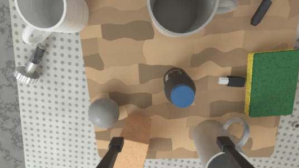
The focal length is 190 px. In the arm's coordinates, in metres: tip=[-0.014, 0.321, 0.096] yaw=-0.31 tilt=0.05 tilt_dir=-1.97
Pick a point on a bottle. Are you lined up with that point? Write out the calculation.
Bottle: at (179, 88)
Where the gripper would land: (164, 89)
Gap right in the image ~ 0.016 m
Gap up in the image ~ 0.031 m
Image right, in the arm's axes = (cos(yaw), sin(yaw)) = (cos(-0.31), sin(-0.31)) = (0.952, -0.305)
Image up, in the arm's axes = (-sin(yaw), cos(yaw)) = (0.305, 0.952)
Move = gap right * image right + gap up * image up = 0.016 * (0.952, -0.305) + 0.031 * (0.305, 0.952) = (0.025, 0.025) m
Goal = tip + move = (-0.014, 0.321) + (0.025, 0.025) = (0.011, 0.346) m
Distance to move = sqrt(0.025**2 + 0.025**2) = 0.035 m
Lined up (within 0.02 m)? 0.035 >= 0.02, so no
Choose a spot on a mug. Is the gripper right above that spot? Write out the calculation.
Mug: at (210, 149)
Where the gripper would land: (164, 89)
Gap right in the image ~ 0.068 m
Gap up in the image ~ -0.071 m
Image right, in the arm's axes = (cos(yaw), sin(yaw)) = (cos(-0.31), sin(-0.31)) = (0.952, -0.305)
Image up, in the arm's axes = (-sin(yaw), cos(yaw)) = (0.305, 0.952)
Move = gap right * image right + gap up * image up = 0.068 * (0.952, -0.305) + (-0.071) * (0.305, 0.952) = (0.043, -0.088) m
Goal = tip + move = (-0.014, 0.321) + (0.043, -0.088) = (0.029, 0.233) m
Distance to move = sqrt(0.043**2 + (-0.088)**2) = 0.098 m
Lined up (within 0.02 m)? 0.098 >= 0.02, so no
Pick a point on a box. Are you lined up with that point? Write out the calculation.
Box: at (132, 152)
Where the gripper would land: (164, 89)
Gap right in the image ~ -0.051 m
Gap up in the image ~ -0.072 m
Image right, in the arm's axes = (cos(yaw), sin(yaw)) = (cos(-0.31), sin(-0.31)) = (0.952, -0.305)
Image up, in the arm's axes = (-sin(yaw), cos(yaw)) = (0.305, 0.952)
Move = gap right * image right + gap up * image up = -0.051 * (0.952, -0.305) + (-0.072) * (0.305, 0.952) = (-0.071, -0.053) m
Goal = tip + move = (-0.014, 0.321) + (-0.071, -0.053) = (-0.085, 0.268) m
Distance to move = sqrt((-0.071)**2 + (-0.053)**2) = 0.089 m
Lined up (within 0.02 m)? 0.089 >= 0.02, so no
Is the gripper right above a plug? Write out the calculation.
Plug: at (232, 81)
Where the gripper would land: (164, 89)
Gap right in the image ~ 0.120 m
Gap up in the image ~ 0.019 m
Image right, in the arm's axes = (cos(yaw), sin(yaw)) = (cos(-0.31), sin(-0.31)) = (0.952, -0.305)
Image up, in the arm's axes = (-sin(yaw), cos(yaw)) = (0.305, 0.952)
Move = gap right * image right + gap up * image up = 0.120 * (0.952, -0.305) + 0.019 * (0.305, 0.952) = (0.120, -0.019) m
Goal = tip + move = (-0.014, 0.321) + (0.120, -0.019) = (0.106, 0.302) m
Distance to move = sqrt(0.120**2 + (-0.019)**2) = 0.121 m
Lined up (within 0.02 m)? 0.121 >= 0.02, so no
